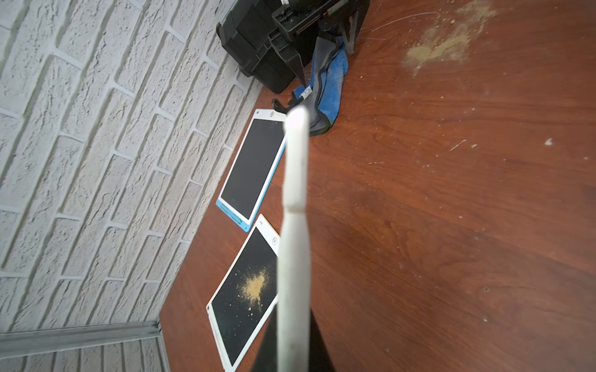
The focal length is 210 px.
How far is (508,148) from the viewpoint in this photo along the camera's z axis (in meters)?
0.22

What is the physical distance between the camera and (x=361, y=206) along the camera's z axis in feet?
1.02

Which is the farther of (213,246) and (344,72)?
(213,246)

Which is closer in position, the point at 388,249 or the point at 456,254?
the point at 456,254

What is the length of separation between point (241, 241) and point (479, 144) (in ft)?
1.46

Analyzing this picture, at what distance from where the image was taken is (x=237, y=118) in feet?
2.13

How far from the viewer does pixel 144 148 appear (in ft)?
1.77

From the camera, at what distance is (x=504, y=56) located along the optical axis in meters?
0.25

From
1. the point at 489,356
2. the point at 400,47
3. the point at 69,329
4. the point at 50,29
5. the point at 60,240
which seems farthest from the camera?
the point at 69,329

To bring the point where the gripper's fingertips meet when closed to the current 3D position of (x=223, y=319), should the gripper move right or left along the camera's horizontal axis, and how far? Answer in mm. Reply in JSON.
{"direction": "left", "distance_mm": 150}

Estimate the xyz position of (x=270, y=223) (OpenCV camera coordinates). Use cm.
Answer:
(-4.6, 6.1, 43.6)

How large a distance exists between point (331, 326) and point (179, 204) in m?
0.54

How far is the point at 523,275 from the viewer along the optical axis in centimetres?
19.0

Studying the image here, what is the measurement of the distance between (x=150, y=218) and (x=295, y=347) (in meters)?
0.67

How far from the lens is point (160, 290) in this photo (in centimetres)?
68.2

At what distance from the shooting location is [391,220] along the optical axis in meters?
0.28

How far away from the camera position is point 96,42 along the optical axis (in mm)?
428

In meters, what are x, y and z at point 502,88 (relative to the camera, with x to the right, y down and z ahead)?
(0.241, -0.112, 0.241)

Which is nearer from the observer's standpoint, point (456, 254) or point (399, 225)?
point (456, 254)

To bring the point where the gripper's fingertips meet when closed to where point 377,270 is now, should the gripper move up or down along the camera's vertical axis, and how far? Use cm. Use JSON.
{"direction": "down", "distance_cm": 4.5}

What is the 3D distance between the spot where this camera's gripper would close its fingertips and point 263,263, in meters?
0.33

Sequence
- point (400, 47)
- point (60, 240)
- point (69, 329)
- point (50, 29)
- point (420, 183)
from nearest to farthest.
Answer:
1. point (420, 183)
2. point (400, 47)
3. point (50, 29)
4. point (60, 240)
5. point (69, 329)

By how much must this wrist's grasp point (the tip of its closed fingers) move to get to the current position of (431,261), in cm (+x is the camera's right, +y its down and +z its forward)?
(15.8, 2.4, 14.2)

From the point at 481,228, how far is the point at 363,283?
5.67 inches

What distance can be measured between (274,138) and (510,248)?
0.44 meters

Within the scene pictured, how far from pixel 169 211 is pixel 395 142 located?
2.031 feet

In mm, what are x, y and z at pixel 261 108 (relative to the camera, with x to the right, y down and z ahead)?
(-90, -221, 592)
